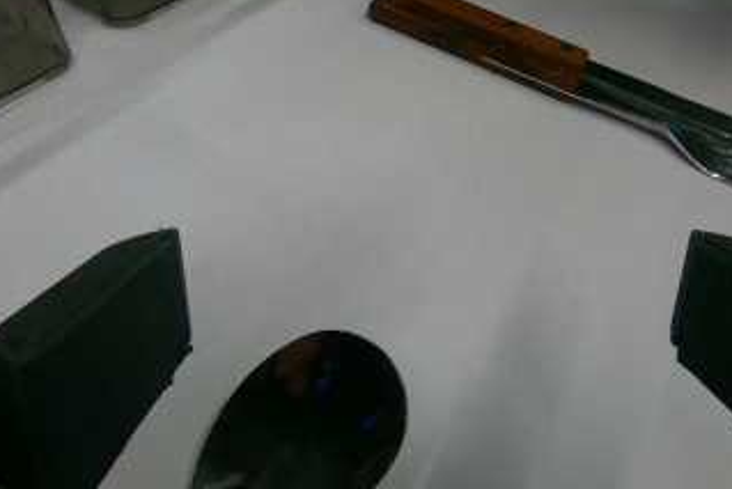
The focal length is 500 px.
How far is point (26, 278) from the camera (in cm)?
13.3
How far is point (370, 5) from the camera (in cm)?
22.6
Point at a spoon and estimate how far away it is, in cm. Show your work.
Pixel: (308, 425)
Opposite edges: (223, 409), (405, 409)
Apparent size = 405 - 223 = 182 px
Physical size ≈ 3.9 cm
Depth = focal length * physical size / apparent size = 500 * 3.9 / 182 = 10.7 cm
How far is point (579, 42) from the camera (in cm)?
24.3
